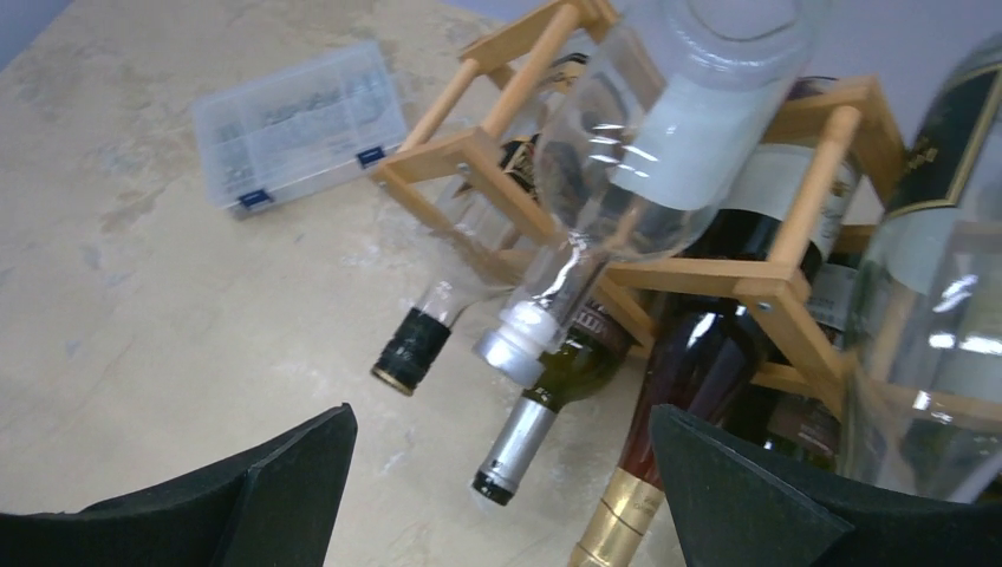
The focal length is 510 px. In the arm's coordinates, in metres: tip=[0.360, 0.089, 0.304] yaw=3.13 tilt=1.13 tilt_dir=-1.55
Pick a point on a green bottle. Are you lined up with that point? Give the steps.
Green bottle: pixel (583, 365)
Going straight down, the gripper lands at: (527, 466)
Offset right in the image ≈ 0.039 m
Offset up in the image ≈ 0.061 m
Image right, in the arm's axes = (cos(yaw), sin(yaw)) = (cos(3.13), sin(3.13)) = (-1.000, 0.012)
Image up, in the arm's axes = (-sin(yaw), cos(yaw)) = (-0.012, -1.000)
Move = offset right × image right + offset up × image up = 0.039 × (-1.000, 0.012) + 0.061 × (-0.012, -1.000) = (-0.040, -0.061) m
New position = tip + move = (0.360, 0.089) + (-0.040, -0.061) = (0.320, 0.028) m
Distance to move = √((-0.040)² + (-0.061)²) = 0.073 m
Lined up (within 0.02 m)? 0.073 ≥ 0.02, so no
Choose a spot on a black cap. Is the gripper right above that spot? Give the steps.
Black cap: pixel (411, 349)
Going straight down, the gripper lands at: (527, 466)
Offset right in the image ≈ -0.062 m
Offset up in the image ≈ 0.059 m
Image right, in the arm's axes = (cos(yaw), sin(yaw)) = (cos(3.13), sin(3.13)) = (-1.000, 0.012)
Image up, in the arm's axes = (-sin(yaw), cos(yaw)) = (-0.012, -1.000)
Move = offset right × image right + offset up × image up = -0.062 × (-1.000, 0.012) + 0.059 × (-0.012, -1.000) = (0.061, -0.060) m
New position = tip + move = (0.360, 0.089) + (0.061, -0.060) = (0.421, 0.029) m
Distance to move = √(0.061² + (-0.060)²) = 0.086 m
Lined up (within 0.02 m)? 0.086 ≥ 0.02, so no
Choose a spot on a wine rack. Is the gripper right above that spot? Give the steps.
Wine rack: pixel (844, 117)
Going straight down, the gripper lands at: (527, 466)
Offset right in the image ≈ 0.159 m
Offset up in the image ≈ 0.143 m
Image right, in the arm's axes = (cos(yaw), sin(yaw)) = (cos(3.13), sin(3.13)) = (-1.000, 0.012)
Image up, in the arm's axes = (-sin(yaw), cos(yaw)) = (-0.012, -1.000)
Move = offset right × image right + offset up × image up = 0.159 × (-1.000, 0.012) + 0.143 × (-0.012, -1.000) = (-0.161, -0.141) m
New position = tip + move = (0.360, 0.089) + (-0.161, -0.141) = (0.199, -0.052) m
Distance to move = √((-0.161)² + (-0.141)²) = 0.214 m
Lined up (within 0.02 m)? 0.214 ≥ 0.02, so no
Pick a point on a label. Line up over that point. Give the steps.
Label: pixel (944, 152)
Going straight down, the gripper lands at: (527, 466)
Offset right in the image ≈ 0.189 m
Offset up in the image ≈ 0.113 m
Image right, in the arm's axes = (cos(yaw), sin(yaw)) = (cos(3.13), sin(3.13)) = (-1.000, 0.012)
Image up, in the arm's axes = (-sin(yaw), cos(yaw)) = (-0.012, -1.000)
Move = offset right × image right + offset up × image up = 0.189 × (-1.000, 0.012) + 0.113 × (-0.012, -1.000) = (-0.190, -0.111) m
New position = tip + move = (0.360, 0.089) + (-0.190, -0.111) = (0.170, -0.022) m
Distance to move = √((-0.190)² + (-0.111)²) = 0.220 m
Already lined up (within 0.02 m)? 0.220 ≥ 0.02, so no
